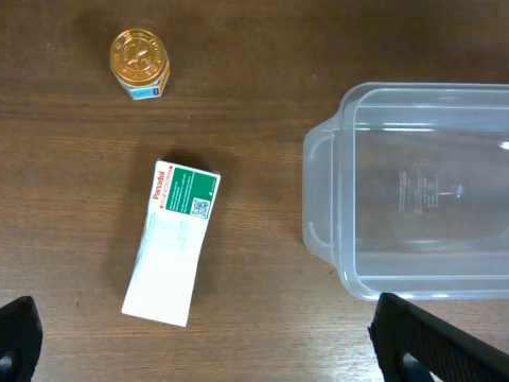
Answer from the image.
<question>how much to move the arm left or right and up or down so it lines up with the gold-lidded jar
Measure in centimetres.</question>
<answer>left by 5.0, then up by 5.0</answer>
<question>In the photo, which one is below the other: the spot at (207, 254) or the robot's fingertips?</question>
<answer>the robot's fingertips</answer>
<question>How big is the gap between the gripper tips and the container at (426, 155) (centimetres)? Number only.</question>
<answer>30.3</answer>
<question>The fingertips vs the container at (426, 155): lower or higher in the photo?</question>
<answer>lower</answer>
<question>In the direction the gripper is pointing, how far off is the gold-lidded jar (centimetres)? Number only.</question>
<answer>18.7</answer>
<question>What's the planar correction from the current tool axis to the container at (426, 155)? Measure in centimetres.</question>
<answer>right by 19.8, then down by 3.6</answer>
